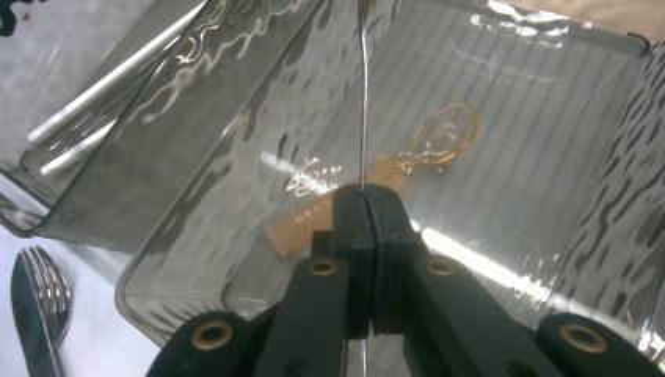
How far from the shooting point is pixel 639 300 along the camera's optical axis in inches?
3.93

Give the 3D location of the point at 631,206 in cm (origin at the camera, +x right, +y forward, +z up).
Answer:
(11.6, 13.1, -0.6)

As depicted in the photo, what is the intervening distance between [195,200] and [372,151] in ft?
0.353

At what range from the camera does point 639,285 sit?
0.340 ft

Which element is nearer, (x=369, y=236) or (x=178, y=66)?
(x=369, y=236)

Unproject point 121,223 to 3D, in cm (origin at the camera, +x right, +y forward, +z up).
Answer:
(-10.9, 17.6, -1.8)

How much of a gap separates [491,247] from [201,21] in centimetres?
18.5

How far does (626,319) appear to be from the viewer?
0.101 metres

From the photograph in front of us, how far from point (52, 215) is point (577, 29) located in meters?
0.297

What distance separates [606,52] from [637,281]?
0.160 meters

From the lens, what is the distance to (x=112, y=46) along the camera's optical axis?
27.8 centimetres

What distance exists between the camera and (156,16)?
0.280 metres

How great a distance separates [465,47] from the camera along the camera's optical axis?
0.218 metres

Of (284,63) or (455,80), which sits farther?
(455,80)

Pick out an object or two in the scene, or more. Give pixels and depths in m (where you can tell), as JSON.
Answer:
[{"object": "thin metal utensil", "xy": [364, 95]}, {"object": "pale wooden utensil", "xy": [314, 215], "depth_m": 0.183}]

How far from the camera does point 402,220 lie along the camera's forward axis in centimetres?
8.9

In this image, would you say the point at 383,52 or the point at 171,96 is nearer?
the point at 171,96

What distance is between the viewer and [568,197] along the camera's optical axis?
0.582 feet
